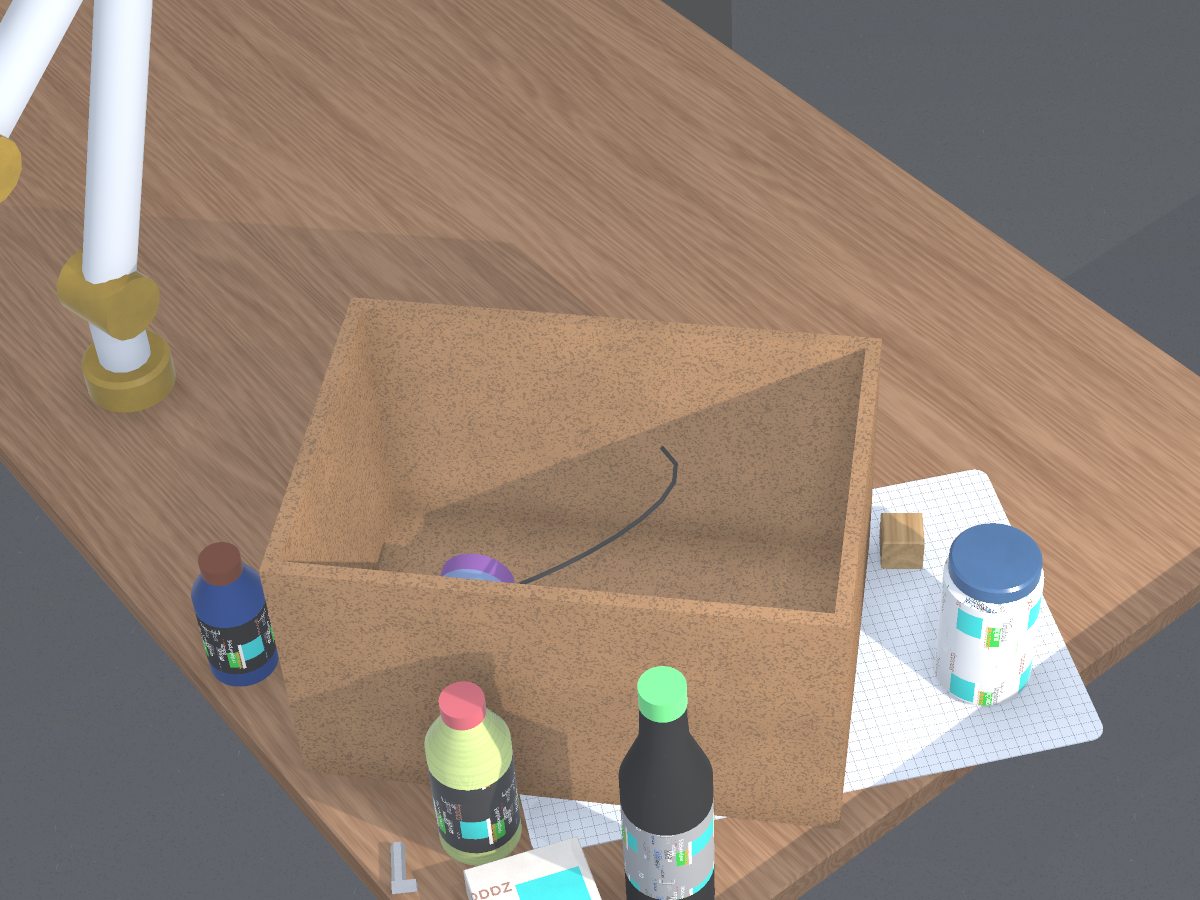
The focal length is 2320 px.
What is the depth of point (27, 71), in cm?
163.0
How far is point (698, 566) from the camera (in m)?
1.763
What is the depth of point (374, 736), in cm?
160.7
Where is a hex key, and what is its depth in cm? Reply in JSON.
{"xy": [400, 871], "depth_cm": 158.2}
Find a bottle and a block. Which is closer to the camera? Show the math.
Bottle: pixel (472, 777), depth: about 151.8 cm
Block: pixel (901, 541), depth: about 173.4 cm
Compare the depths: 151.8 < 173.4
Closer to the camera: bottle
